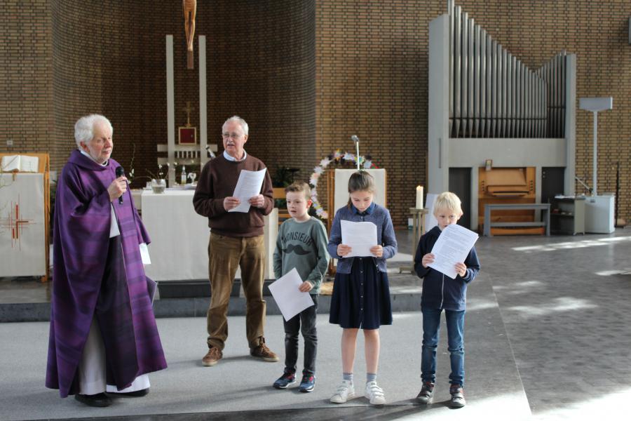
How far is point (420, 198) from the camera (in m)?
7.377
